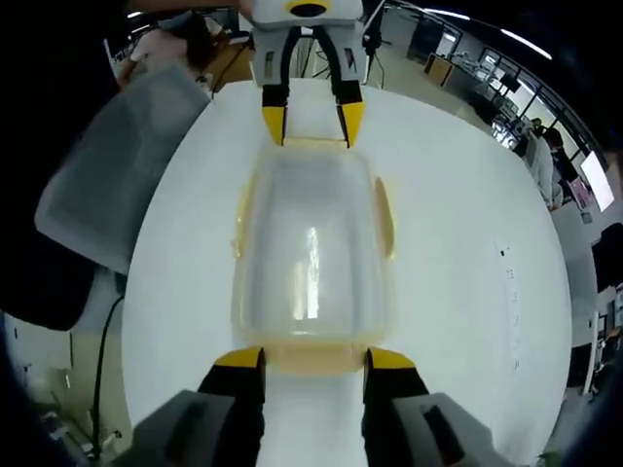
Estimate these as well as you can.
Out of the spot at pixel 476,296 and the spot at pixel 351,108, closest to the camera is the spot at pixel 351,108.
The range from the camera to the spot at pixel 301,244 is 20 centimetres.
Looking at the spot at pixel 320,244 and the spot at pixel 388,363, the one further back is the spot at pixel 320,244.
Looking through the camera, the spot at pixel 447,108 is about 202 centimetres away.
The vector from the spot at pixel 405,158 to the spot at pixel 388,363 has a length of 33 centimetres.
